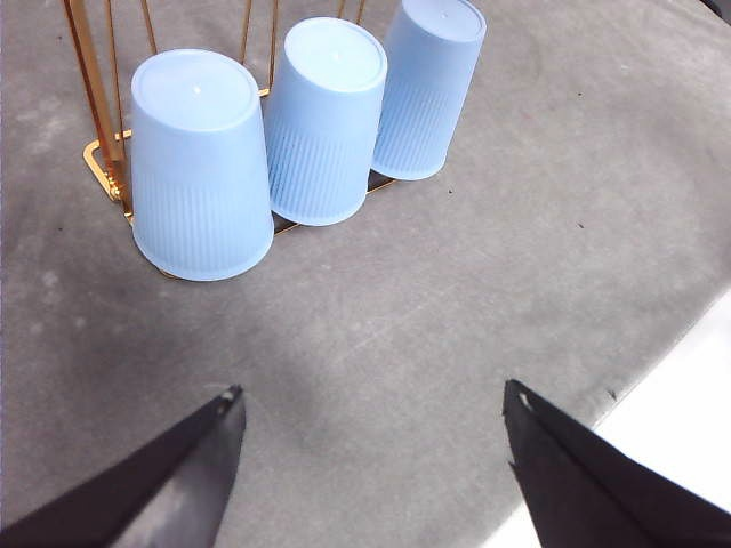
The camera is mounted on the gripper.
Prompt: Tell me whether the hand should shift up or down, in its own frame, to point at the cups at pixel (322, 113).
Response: Up

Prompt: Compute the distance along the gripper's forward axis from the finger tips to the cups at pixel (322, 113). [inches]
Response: About 7.3 in

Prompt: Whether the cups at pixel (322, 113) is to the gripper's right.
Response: No

